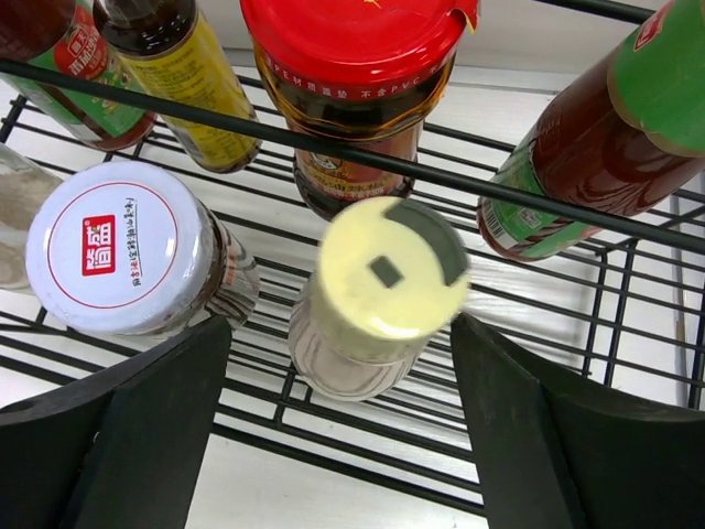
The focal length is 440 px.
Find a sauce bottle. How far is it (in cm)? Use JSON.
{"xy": [165, 41], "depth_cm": 15.3}
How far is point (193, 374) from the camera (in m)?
0.12
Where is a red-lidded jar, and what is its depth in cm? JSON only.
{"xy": [356, 71], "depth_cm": 11.5}
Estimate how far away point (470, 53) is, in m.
0.42
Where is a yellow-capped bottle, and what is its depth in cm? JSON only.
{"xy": [416, 267], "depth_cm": 12.4}
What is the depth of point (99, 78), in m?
0.21
